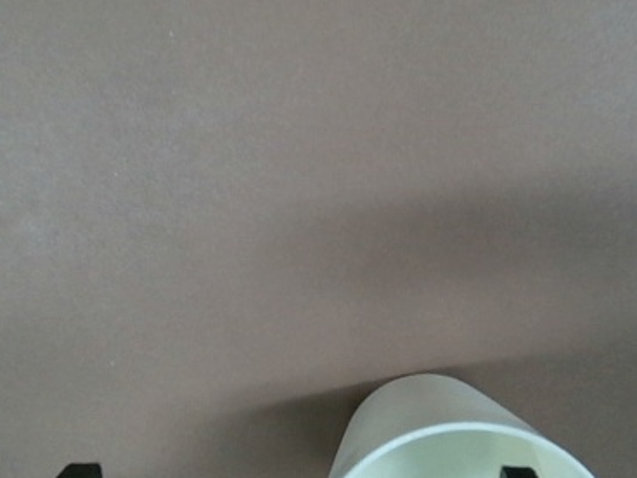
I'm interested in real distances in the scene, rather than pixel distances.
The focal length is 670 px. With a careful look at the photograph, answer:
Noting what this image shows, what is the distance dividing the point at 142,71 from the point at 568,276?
164 millimetres

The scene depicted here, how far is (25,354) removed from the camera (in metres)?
0.238

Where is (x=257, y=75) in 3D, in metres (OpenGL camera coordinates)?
(-0.021, 0.056, -0.231)

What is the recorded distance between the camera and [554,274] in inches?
9.17

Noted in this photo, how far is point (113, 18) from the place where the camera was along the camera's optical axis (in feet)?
0.756

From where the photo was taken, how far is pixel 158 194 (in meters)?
0.234

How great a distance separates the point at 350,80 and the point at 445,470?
0.141 metres

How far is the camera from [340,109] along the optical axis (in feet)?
0.758

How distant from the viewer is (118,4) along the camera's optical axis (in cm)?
23.0

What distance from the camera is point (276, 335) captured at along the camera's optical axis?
236 millimetres

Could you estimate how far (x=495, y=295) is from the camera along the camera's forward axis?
0.767 feet

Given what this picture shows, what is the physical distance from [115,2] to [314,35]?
0.224 feet

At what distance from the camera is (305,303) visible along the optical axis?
0.235 metres

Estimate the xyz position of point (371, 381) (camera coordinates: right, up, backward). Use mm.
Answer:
(19, -51, -236)

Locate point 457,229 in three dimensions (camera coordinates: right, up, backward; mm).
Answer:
(49, 3, -233)

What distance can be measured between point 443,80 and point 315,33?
47mm

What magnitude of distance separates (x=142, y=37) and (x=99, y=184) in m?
0.052

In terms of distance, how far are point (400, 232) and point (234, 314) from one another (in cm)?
6.5
